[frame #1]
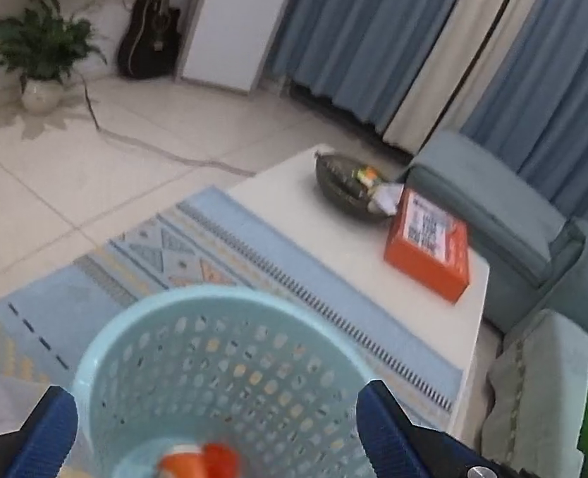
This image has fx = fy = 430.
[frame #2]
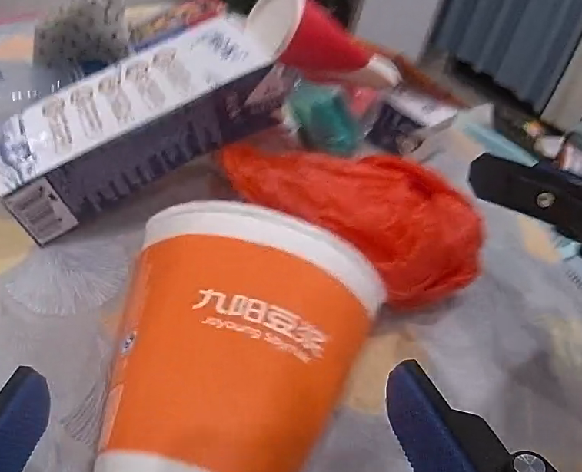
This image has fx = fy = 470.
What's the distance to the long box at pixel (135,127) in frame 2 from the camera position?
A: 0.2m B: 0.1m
A
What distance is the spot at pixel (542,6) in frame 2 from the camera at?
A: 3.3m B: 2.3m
B
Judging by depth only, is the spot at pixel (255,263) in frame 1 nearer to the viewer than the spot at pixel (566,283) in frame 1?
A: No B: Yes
B
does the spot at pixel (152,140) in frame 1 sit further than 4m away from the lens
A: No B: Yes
A
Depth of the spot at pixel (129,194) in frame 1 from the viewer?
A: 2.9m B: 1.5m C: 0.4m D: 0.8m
B
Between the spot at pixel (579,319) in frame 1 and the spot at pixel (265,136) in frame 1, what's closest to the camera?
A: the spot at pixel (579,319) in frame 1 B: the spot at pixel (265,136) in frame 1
A
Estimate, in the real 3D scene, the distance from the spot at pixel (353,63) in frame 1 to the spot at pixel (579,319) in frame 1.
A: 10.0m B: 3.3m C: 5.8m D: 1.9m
D
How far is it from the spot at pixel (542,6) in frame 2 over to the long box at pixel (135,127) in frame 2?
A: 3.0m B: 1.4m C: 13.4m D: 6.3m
A
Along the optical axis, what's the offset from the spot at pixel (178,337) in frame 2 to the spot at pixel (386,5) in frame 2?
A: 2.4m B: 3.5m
A
